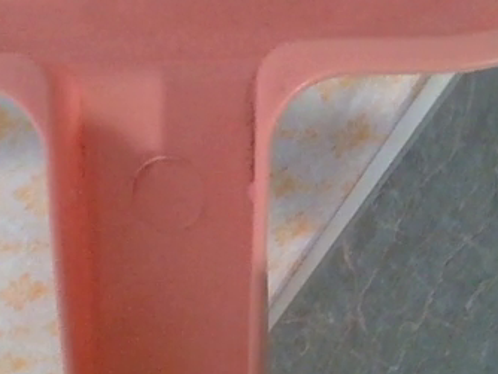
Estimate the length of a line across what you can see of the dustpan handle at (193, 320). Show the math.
Real span ~ 2.4 cm
Opposite edges: (65, 329), (264, 316)
Span in the image = sqrt((264 - 65)**2 + (329 - 316)**2) = 199 px
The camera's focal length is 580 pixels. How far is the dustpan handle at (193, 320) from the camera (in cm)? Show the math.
Depth = focal length * real span / span in the image = 580 * 2.4 / 199 = 7.0 cm
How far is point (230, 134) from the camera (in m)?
0.070
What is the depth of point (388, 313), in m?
0.621
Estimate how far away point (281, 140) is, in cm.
56.9
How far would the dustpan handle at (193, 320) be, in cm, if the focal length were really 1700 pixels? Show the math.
Depth = focal length * real span / span in the image = 1700 * 2.4 / 199 = 20.5 cm
